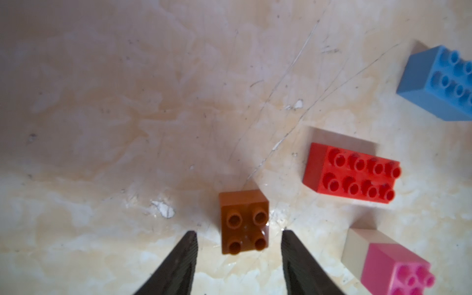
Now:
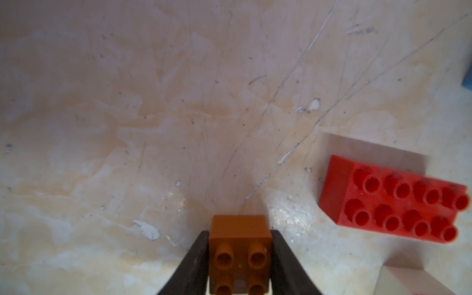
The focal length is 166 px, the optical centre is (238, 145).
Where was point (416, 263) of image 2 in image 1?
[372, 225]
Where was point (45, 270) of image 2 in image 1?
[63, 253]
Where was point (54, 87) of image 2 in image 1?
[82, 83]
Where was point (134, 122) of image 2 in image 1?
[154, 115]
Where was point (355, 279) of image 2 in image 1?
[330, 241]
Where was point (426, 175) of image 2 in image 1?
[375, 155]
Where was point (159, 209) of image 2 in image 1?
[174, 190]
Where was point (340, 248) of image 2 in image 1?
[319, 216]
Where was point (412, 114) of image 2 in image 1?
[365, 113]
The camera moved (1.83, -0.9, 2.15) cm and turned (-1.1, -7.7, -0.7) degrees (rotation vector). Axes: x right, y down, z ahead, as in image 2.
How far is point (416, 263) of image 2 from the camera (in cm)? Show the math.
In image 1: (372, 225)
Lens distortion: small, but non-square pixels can throw off triangulation
Estimated depth ~ 11.3 cm
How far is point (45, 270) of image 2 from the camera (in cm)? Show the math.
In image 1: (63, 253)
Lens distortion: small, but non-square pixels can throw off triangulation
Estimated depth ~ 9.8 cm
